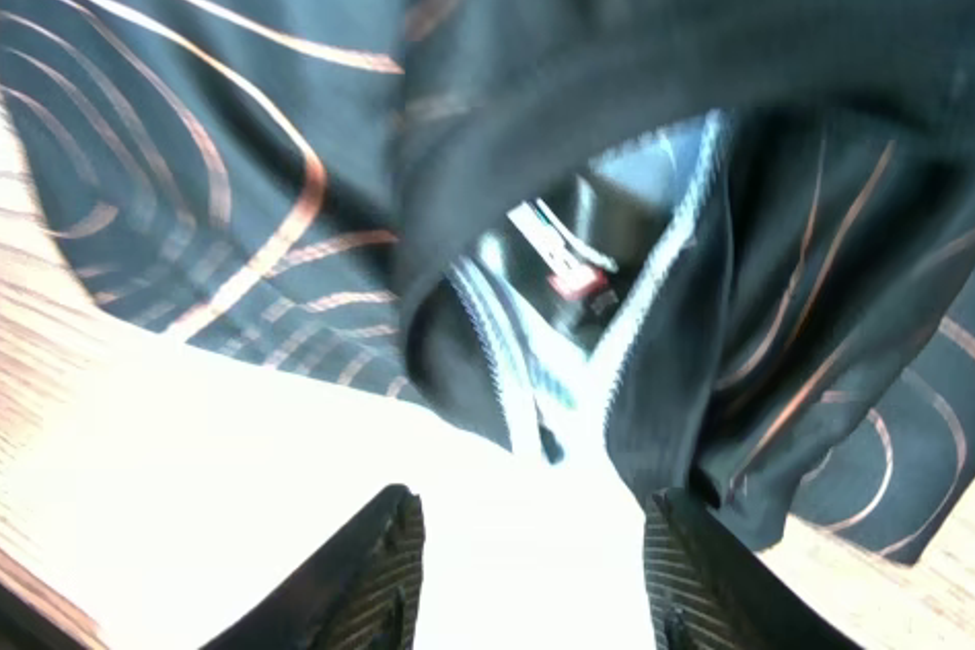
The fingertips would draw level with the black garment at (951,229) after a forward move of 61 millimeters.
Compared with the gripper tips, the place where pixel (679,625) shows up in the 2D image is lower.
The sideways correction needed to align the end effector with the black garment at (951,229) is 89 millimeters right.
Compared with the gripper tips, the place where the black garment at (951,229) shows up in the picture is higher.
